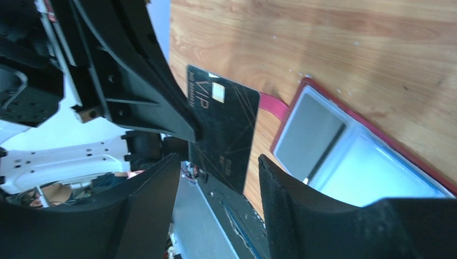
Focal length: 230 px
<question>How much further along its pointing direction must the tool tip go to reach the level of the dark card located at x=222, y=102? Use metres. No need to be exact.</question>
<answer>0.02 m</answer>
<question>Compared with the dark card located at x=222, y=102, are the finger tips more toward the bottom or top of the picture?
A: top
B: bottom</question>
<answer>B: bottom</answer>
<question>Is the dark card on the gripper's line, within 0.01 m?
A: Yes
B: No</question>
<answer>B: No</answer>
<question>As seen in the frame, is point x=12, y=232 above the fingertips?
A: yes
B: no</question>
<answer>B: no</answer>
